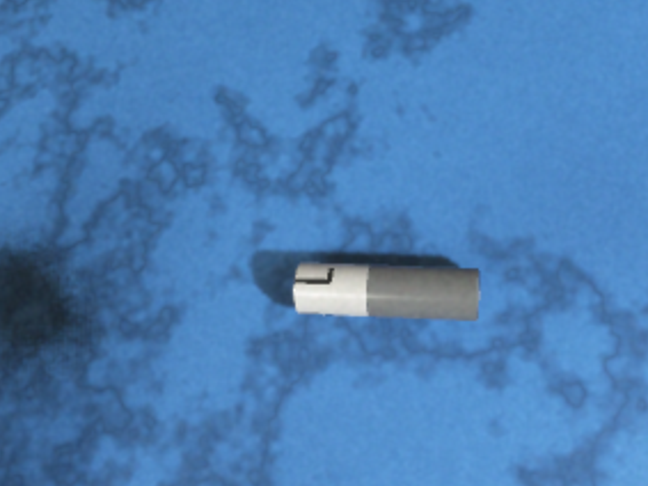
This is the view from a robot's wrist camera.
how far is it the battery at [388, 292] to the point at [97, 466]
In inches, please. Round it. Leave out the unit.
4
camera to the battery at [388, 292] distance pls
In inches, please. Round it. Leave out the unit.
8
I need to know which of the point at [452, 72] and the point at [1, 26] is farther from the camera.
point at [1, 26]
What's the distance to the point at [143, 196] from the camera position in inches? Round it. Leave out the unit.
10
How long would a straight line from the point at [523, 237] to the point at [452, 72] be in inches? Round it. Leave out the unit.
2
